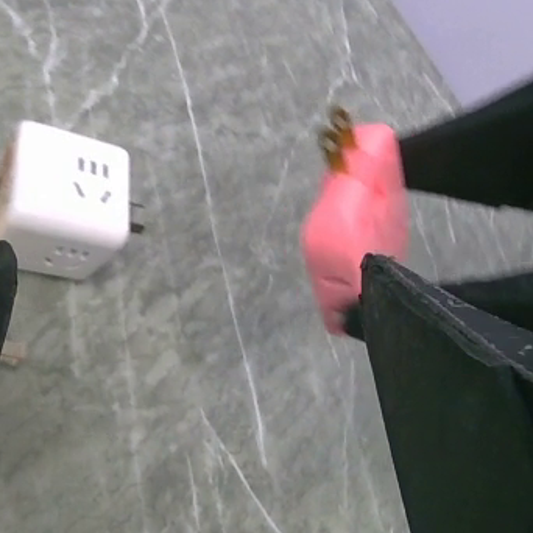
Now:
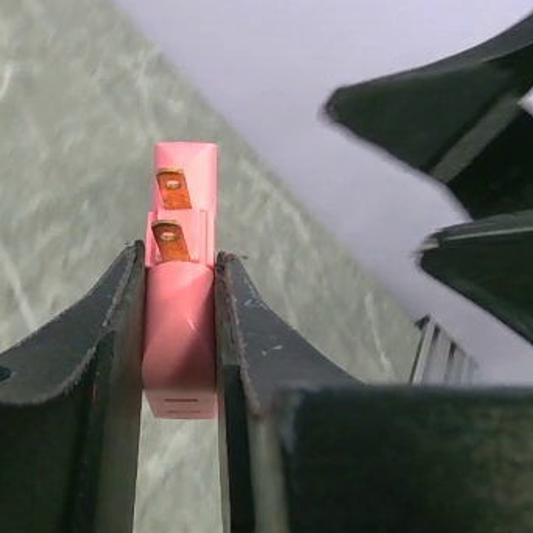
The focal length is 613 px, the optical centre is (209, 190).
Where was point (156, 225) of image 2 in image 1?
moved
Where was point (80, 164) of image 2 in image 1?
[265, 24]
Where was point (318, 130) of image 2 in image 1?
[518, 58]
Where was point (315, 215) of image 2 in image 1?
hidden
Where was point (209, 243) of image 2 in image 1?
moved
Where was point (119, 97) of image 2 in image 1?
out of view
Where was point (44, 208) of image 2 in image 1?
[225, 49]
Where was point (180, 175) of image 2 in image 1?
moved
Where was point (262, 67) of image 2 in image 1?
out of view
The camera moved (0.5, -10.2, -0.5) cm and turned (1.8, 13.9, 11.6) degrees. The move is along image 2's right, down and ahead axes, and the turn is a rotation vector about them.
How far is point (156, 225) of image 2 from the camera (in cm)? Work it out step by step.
In image 1: it moved, so can't triangulate
Depth by eye ~ 13.5 cm
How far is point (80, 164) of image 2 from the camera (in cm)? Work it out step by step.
In image 1: (265, 24)
Lens distortion: small
Without the rotation = (265, 24) rotated by (-1.8, -13.9, -11.6) degrees = (84, 50)
Shift in y = 50 - 164 = -114 px
Pixels from centre = 50 - 190 = -140 px
Depth = (focal length * move down - pixels from centre * move ahead) / shift = (613 * (-10.2) - (-140) * (-0.5)) / (-114) = (-6252.6 - 70) / (-114) = -6322.6 / (-114) = 55.5 cm
